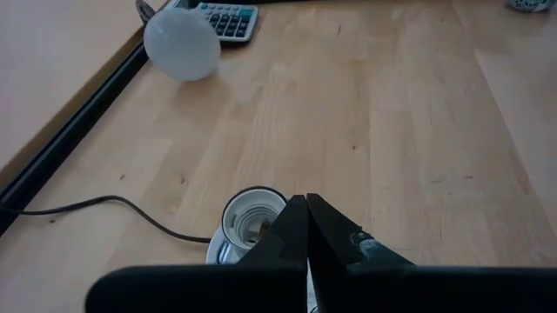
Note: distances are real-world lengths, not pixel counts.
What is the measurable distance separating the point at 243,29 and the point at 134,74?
0.178m

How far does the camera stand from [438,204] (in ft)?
0.762

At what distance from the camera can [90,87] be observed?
1.386 feet

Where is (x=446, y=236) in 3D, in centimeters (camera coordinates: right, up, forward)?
(12.7, -6.0, 21.5)

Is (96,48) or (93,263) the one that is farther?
(96,48)

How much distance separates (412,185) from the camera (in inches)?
9.70

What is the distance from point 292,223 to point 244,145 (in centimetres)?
22.9

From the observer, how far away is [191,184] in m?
0.277

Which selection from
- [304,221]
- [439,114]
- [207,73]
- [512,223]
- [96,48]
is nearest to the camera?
[304,221]

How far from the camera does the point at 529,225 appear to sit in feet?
0.697

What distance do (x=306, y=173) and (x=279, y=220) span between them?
0.620ft

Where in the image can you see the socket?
(246, 228)

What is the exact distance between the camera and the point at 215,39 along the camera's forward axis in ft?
1.207

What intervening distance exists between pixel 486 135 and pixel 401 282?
29.8 cm

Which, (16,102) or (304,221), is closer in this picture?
(304,221)

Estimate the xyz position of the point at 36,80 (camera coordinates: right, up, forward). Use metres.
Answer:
(-0.387, 0.125, 0.443)

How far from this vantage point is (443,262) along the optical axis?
0.204 metres

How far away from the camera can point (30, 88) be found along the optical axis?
0.432 m
